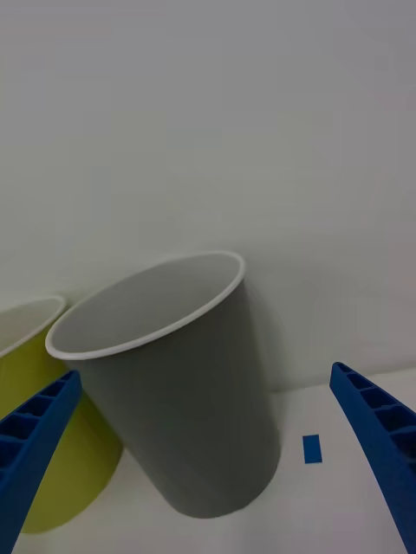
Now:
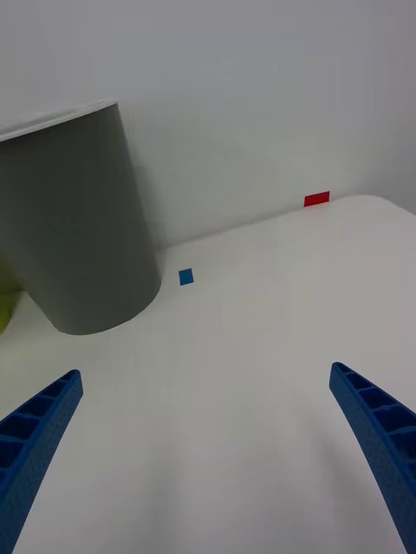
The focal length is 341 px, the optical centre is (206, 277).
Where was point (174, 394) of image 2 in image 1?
out of view
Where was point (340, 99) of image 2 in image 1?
out of view
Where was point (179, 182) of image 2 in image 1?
[307, 324]
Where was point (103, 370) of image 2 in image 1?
out of view
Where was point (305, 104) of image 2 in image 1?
out of view
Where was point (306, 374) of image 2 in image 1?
out of view
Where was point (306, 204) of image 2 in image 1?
out of view
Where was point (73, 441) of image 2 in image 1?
out of view
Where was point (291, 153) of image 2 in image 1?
out of view
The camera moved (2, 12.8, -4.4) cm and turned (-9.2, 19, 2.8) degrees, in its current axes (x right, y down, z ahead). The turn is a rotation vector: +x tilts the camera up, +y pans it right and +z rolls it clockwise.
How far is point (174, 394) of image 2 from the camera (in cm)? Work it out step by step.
In image 1: out of view, so can't triangulate
Estimated depth ≈ 31.0 cm
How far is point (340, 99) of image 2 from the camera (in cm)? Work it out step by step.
In image 1: out of view, so can't triangulate
Estimated depth ≈ 48.6 cm
